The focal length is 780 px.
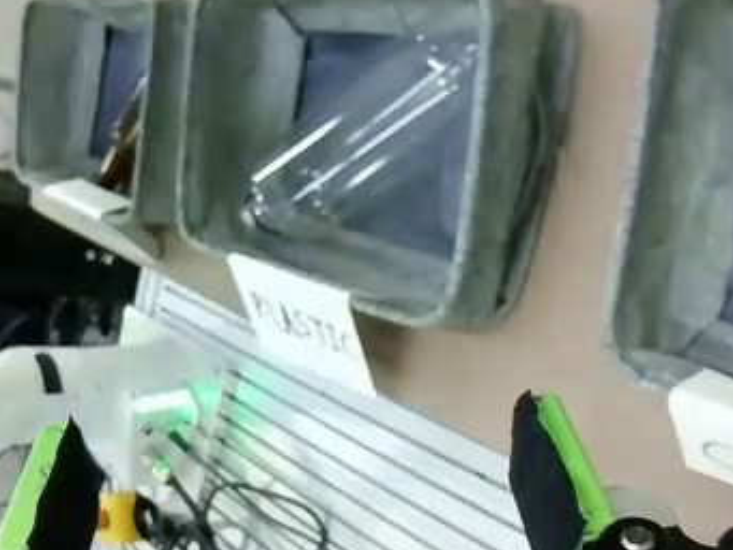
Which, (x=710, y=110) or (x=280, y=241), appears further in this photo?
(x=280, y=241)

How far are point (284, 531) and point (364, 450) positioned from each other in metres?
0.159

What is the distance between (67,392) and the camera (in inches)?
33.78

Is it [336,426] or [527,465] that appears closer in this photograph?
[527,465]

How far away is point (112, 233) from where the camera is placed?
749mm

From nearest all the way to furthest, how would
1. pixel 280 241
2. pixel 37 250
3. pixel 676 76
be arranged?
pixel 676 76 < pixel 280 241 < pixel 37 250

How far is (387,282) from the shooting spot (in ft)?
1.919

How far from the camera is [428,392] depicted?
57.7 cm

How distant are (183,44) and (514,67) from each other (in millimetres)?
350

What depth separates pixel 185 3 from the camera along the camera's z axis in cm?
68.6

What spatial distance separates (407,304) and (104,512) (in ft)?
2.228

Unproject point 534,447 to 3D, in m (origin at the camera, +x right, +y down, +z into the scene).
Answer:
(0.031, 0.032, 0.141)

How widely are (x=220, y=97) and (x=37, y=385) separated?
1.384 feet

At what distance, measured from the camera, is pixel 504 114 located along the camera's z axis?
45.6 cm

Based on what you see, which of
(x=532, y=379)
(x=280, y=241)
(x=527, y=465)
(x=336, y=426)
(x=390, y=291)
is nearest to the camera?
(x=527, y=465)

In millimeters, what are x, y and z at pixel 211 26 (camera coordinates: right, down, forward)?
(-124, -204, 612)

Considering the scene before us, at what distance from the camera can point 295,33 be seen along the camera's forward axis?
65.0cm

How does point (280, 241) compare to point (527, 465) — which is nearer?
point (527, 465)

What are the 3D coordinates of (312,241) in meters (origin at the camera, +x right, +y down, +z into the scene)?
(-0.044, -0.027, 0.647)

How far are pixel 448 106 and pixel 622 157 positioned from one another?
0.141 meters

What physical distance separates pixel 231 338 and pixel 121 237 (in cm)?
21.3

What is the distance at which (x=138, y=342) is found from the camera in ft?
3.362

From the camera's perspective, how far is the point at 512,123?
46.8cm
